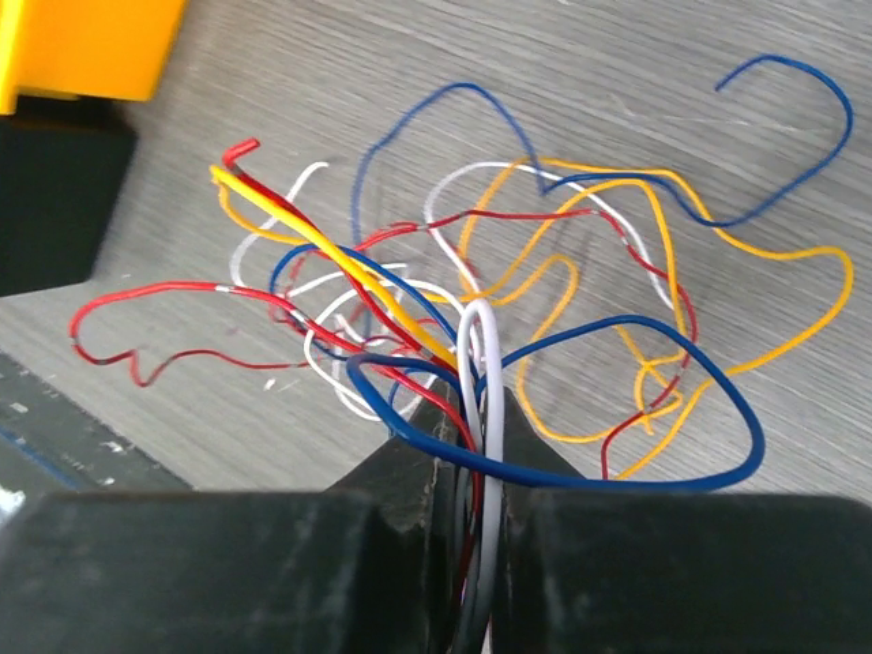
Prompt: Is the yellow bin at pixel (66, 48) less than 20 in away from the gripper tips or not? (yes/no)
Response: Yes

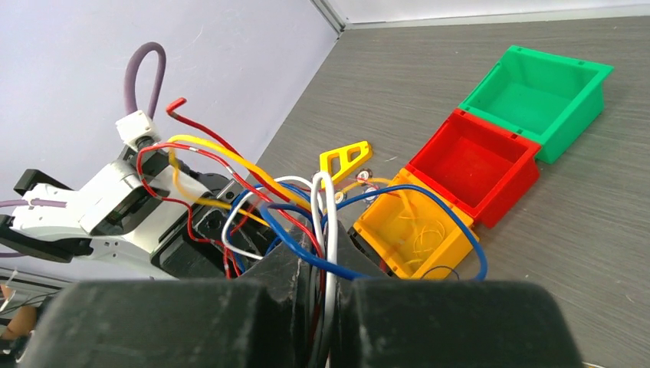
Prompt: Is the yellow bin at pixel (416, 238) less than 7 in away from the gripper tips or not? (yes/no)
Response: No

